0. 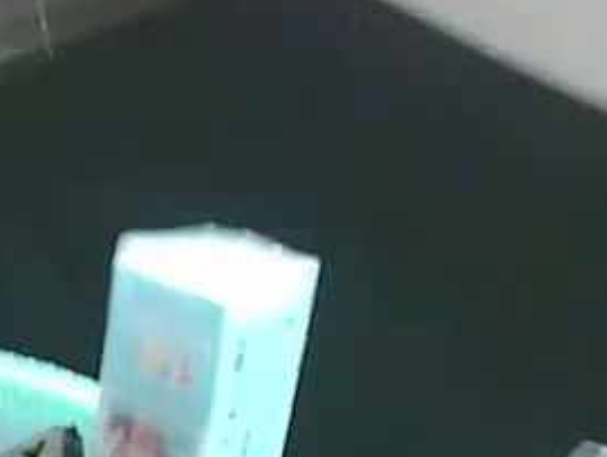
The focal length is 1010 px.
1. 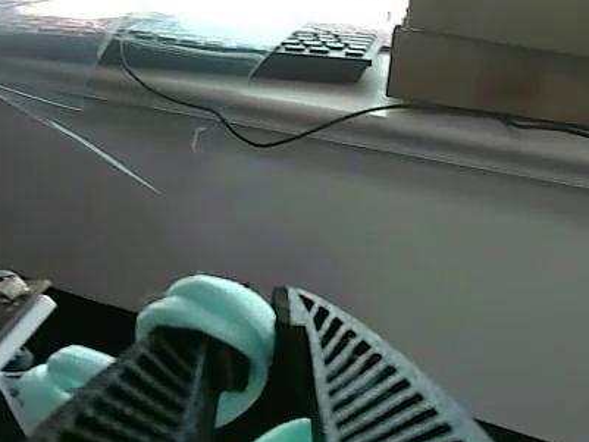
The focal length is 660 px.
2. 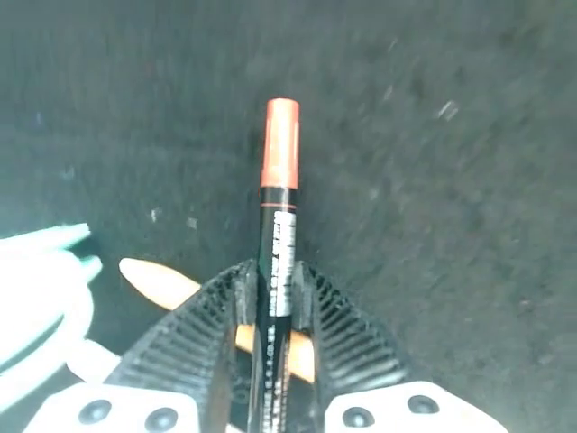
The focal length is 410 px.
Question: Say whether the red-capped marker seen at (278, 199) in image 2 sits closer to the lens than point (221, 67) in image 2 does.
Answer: yes

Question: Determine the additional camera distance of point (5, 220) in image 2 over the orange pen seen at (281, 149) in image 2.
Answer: 1.9 inches

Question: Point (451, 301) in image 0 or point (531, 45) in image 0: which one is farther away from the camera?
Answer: point (531, 45) in image 0

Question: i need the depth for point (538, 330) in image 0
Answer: 18.4 inches

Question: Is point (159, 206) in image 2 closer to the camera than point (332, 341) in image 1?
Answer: no

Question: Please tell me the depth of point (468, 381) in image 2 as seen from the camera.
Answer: 5.7 inches

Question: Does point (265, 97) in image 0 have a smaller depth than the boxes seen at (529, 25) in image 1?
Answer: no

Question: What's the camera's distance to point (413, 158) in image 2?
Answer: 5.9 inches

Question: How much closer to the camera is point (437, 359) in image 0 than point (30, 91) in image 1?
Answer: 3.0 inches

